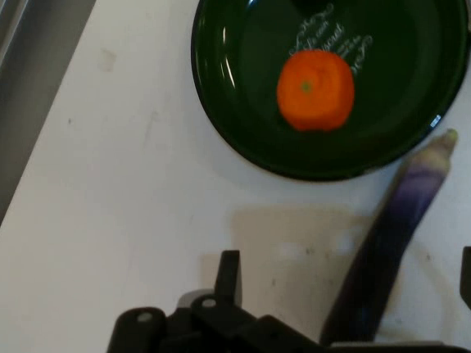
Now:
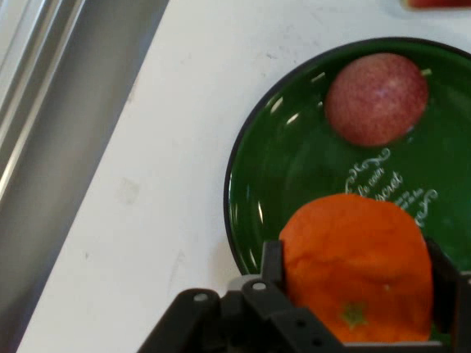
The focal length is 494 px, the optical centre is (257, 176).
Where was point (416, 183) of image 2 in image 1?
[355, 31]
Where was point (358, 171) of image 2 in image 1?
[307, 25]
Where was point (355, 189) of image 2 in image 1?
[304, 41]
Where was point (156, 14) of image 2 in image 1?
out of view
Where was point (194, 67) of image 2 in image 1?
out of view
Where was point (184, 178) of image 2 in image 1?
[157, 45]
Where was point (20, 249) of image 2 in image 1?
[9, 139]
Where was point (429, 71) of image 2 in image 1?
out of view
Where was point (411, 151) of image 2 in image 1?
[351, 4]
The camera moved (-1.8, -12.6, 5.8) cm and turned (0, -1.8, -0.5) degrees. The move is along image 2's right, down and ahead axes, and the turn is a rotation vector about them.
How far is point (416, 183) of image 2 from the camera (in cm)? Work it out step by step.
Same point in image 1: (355, 31)
Lens distortion: small
Without the rotation = (355, 31) rotated by (0, 1.8, 0.5) degrees = (373, 31)
Shift in y = 31 − 183 = -152 px
Pixels from centre = 31 − 176 = -145 px
Depth = (focal length × move down − pixels from centre × move ahead) ÷ shift = (494 × (-12.6) − (-145) × 5.8) ÷ (-152) = (-6224.4 − (-841)) ÷ (-152) = -5383.4 ÷ (-152) = 35.4 cm
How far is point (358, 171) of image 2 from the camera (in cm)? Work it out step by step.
Same point in image 1: (307, 25)
Lens distortion: small
Without the rotation = (307, 25) rotated by (0, 1.8, 0.5) degrees = (324, 25)
Shift in y = 25 − 171 = -146 px
Pixels from centre = 25 − 176 = -151 px
Depth = (focal length × move down − pixels from centre × move ahead) ÷ shift = (494 × (-12.6) − (-151) × 5.8) ÷ (-146) = (-6224.4 − (-875.8)) ÷ (-146) = -5348.6 ÷ (-146) = 36.6 cm
